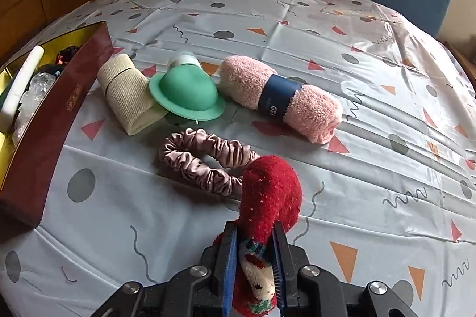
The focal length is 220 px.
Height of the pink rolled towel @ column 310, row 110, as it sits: 36 mm
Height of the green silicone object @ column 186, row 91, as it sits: 35 mm
